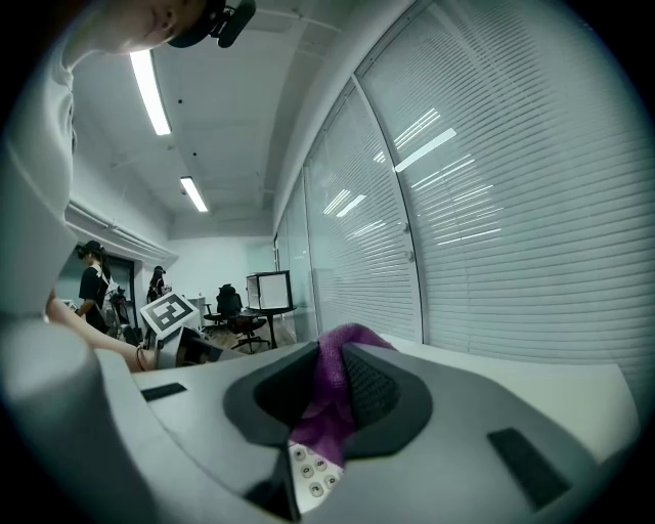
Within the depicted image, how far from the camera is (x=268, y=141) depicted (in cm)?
208.9

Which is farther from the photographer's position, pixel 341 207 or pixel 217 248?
pixel 217 248

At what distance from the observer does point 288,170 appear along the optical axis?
2306 mm

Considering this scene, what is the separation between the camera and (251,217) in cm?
429.7

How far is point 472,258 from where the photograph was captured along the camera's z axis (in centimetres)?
35.6

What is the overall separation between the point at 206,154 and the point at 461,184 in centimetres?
361.7

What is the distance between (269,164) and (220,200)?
75.94 inches

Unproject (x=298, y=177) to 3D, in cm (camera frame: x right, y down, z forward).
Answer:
(-41.5, -116.2, 182.5)

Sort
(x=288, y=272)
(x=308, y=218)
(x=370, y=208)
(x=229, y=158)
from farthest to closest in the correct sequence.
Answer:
(x=229, y=158) → (x=288, y=272) → (x=308, y=218) → (x=370, y=208)

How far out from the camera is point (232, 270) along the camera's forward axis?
388.5 cm

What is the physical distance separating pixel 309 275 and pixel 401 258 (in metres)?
1.115

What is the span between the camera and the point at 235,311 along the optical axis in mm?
2632

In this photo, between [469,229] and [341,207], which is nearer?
[469,229]

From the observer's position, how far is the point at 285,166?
2.533m

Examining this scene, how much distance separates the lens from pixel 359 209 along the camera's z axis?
0.802m

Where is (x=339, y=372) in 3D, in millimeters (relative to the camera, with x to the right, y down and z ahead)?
(6, 68, 90)

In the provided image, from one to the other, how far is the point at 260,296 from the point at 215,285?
2973mm
